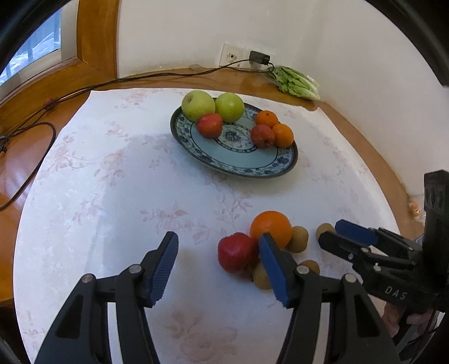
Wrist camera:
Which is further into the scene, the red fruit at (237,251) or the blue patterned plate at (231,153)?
the blue patterned plate

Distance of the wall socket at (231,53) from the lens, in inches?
17.4 in

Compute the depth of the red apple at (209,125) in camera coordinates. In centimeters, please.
19.1 cm

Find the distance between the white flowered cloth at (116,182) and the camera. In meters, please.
0.151 m

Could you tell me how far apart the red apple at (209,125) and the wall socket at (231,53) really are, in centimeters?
46.9 cm

